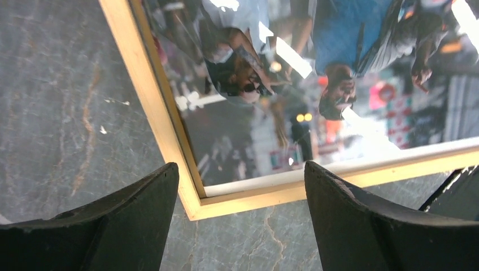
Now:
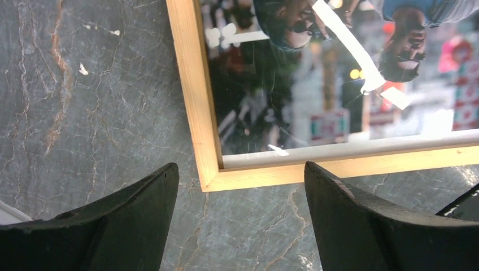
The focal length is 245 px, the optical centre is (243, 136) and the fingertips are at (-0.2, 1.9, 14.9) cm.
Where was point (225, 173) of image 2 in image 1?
[208, 202]
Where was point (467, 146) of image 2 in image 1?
[400, 165]
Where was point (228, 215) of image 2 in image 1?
[216, 241]
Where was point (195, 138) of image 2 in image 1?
[181, 175]
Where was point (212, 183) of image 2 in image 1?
[198, 212]
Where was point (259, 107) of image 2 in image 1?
[227, 149]
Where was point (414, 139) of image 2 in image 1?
[358, 161]
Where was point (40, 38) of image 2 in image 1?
[76, 111]
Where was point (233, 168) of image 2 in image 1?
[215, 197]
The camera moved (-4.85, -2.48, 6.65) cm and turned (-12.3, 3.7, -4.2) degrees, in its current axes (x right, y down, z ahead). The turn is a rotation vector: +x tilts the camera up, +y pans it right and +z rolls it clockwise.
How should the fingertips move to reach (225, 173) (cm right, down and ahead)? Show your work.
Match in image 1: (208, 202)
Lens distortion: small
Without the rotation = (208, 202) rotated by (12.3, -3.7, 4.2) degrees = (190, 145)
Shift in x = 190 - 225 = -35 px
Pixels from centre = 190 - 243 = -53 px
Depth = (focal length · move right - pixels from centre · move ahead) / shift = (245 · (-4.85) - (-53) · 6.65) / (-35) = (-1188.25 - (-352.45)) / (-35) = -835.8 / (-35) = 23.9 cm
Right of the camera = (x - centre x) · depth / focal length = (225 - 243) · 23.9 / 245 = -1.8 cm
Down from the camera = (y - centre y) · depth / focal length = (173 - 136) · 23.9 / 245 = 3.6 cm
Offset = (right, down, depth) - fingertips = (-1.8, 3.6, 23.9) - (-0.2, 1.9, 14.9) = (-1.6, 1.7, 9.0) cm
Would the fingertips close on that exact spot? no
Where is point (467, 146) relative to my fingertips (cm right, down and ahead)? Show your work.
Match in image 1: (400, 165)
Lens distortion: small
Without the rotation = (400, 165) rotated by (12.3, -3.7, 4.2) degrees = (377, 123)
Shift in x = 377 - 467 = -90 px
Pixels from centre = 377 - 243 = 134 px
Depth = (focal length · move right - pixels from centre · move ahead) / shift = (245 · (-4.85) - 134 · 6.65) / (-90) = (-1188.25 - 891.1) / (-90) = -2079.35 / (-90) = 23.1 cm
Right of the camera ≈ 21.5 cm
Down from the camera ≈ 1.0 cm
Offset = (right, down, depth) - fingertips = (21.5, 1.0, 23.1) - (-0.2, 1.9, 14.9) = (21.7, -0.9, 8.2) cm
Would the fingertips close on that exact spot? no
